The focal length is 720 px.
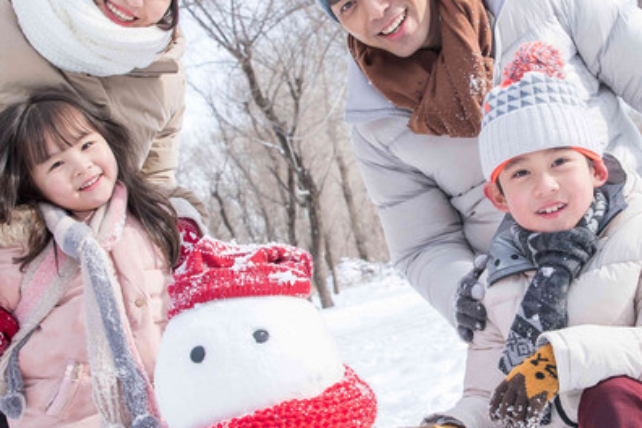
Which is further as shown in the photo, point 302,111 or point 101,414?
point 302,111

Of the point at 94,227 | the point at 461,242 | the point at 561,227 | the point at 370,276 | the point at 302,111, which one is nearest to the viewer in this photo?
the point at 561,227

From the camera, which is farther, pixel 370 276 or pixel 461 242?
pixel 370 276

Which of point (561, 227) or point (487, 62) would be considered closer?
point (561, 227)

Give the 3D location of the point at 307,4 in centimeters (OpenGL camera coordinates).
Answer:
(-15, 245, -844)

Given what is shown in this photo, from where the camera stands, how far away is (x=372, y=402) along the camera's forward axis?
1.31 meters

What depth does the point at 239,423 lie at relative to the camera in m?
1.18

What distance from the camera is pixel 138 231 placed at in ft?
6.53

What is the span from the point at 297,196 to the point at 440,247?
1116 cm

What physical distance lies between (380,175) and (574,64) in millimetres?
697

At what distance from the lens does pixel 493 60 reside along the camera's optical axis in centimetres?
206

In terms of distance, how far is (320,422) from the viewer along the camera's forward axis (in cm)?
119

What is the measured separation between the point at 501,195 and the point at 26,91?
130cm

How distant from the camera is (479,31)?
6.73 feet

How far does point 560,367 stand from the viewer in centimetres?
133

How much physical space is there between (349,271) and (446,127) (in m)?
20.7

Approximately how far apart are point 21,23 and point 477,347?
1.50 m

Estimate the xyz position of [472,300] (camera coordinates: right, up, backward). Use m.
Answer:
(0.38, -0.21, -1.76)

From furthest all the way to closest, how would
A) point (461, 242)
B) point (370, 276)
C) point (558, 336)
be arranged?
point (370, 276)
point (461, 242)
point (558, 336)

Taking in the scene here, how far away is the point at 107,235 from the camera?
6.17 ft

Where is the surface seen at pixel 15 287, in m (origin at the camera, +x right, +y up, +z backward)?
(-0.79, -0.19, -1.91)

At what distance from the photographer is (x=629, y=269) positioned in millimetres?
1494

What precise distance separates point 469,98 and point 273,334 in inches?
40.6
